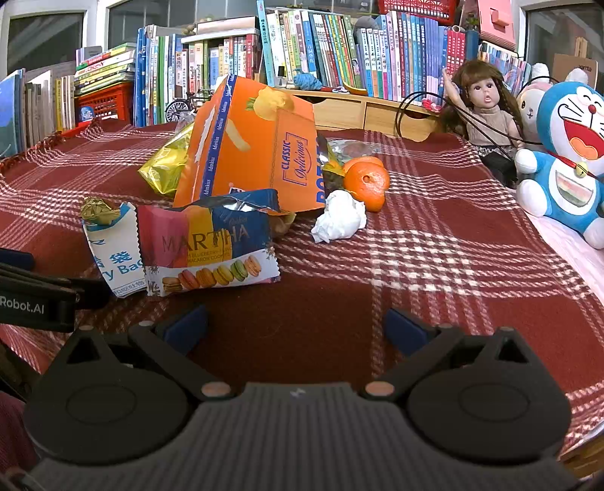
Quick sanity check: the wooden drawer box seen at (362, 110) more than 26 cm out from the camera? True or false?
True.
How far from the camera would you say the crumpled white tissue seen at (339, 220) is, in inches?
Approximately 8.3 in.
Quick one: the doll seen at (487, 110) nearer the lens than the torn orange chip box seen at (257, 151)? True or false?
False.
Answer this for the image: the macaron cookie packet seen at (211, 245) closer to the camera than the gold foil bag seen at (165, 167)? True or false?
True.
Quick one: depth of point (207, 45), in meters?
Approximately 0.570 m.
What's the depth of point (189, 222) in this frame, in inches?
Approximately 5.6 in.
